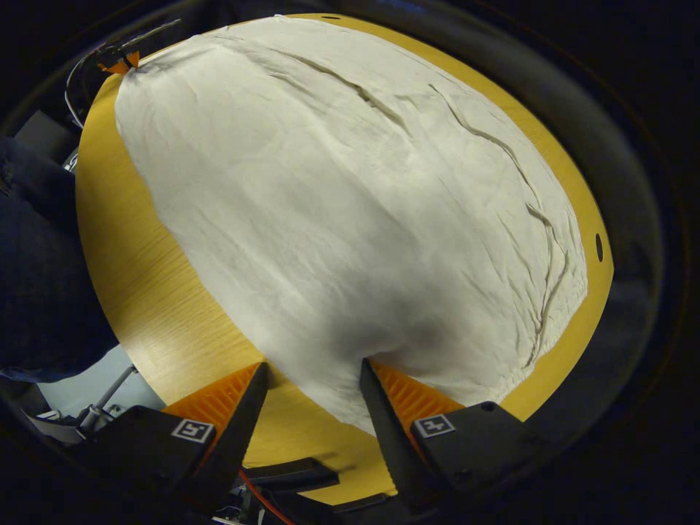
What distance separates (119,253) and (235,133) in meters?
0.14

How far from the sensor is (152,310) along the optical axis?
114mm

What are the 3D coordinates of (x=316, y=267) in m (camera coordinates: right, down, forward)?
(-0.019, 0.003, 0.131)

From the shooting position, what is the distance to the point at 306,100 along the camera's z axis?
0.14m

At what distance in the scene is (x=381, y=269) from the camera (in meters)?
0.14

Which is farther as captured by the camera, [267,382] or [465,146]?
[465,146]

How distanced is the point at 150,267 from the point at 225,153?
4.12 inches

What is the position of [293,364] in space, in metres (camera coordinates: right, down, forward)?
(-0.032, 0.071, 0.127)

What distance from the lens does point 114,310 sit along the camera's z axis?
0.11 metres

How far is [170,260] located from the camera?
0.12 metres

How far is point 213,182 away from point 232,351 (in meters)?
0.12

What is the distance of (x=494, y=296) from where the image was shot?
5.85 inches

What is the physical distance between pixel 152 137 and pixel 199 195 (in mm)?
103

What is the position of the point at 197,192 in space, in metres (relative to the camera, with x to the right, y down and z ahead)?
(-0.097, -0.054, 0.123)

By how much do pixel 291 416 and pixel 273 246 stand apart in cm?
13.1

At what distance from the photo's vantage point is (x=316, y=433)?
0.13 meters

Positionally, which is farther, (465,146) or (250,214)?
(465,146)

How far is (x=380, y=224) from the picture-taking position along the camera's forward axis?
140 millimetres

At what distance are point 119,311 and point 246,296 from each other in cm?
11.4

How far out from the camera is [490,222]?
15.7 cm
